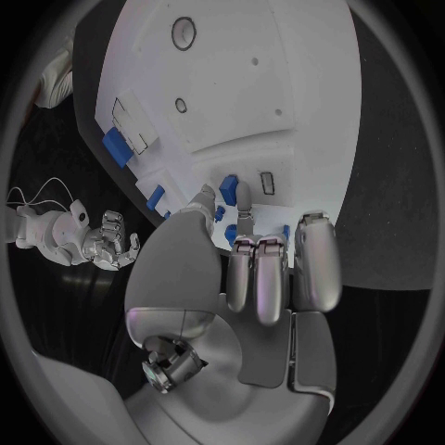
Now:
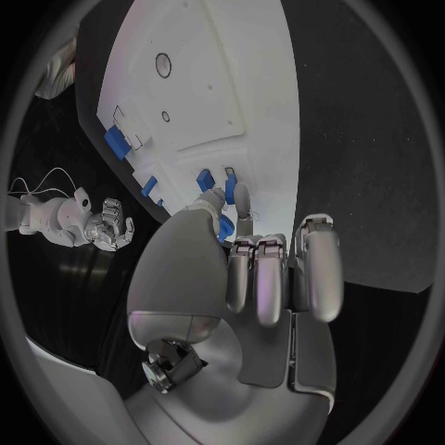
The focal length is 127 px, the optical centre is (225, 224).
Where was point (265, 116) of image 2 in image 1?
[322, 108]
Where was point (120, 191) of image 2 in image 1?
[124, 203]
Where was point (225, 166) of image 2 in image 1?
[261, 171]
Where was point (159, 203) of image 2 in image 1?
[167, 216]
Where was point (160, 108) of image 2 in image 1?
[174, 94]
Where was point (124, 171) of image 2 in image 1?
[126, 181]
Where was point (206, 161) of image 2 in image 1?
[234, 165]
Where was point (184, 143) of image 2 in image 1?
[206, 140]
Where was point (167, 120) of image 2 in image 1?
[183, 110]
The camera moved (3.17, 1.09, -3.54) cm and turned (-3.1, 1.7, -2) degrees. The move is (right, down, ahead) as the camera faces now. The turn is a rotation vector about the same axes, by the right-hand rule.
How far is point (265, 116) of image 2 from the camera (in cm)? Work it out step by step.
Match in image 1: (322, 108)
Lens distortion: too large to triangulate
Estimated depth ≈ 8.9 cm
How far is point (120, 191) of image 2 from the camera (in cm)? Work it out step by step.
Match in image 1: (124, 203)
Lens distortion: too large to triangulate
Estimated depth ≈ 83.0 cm
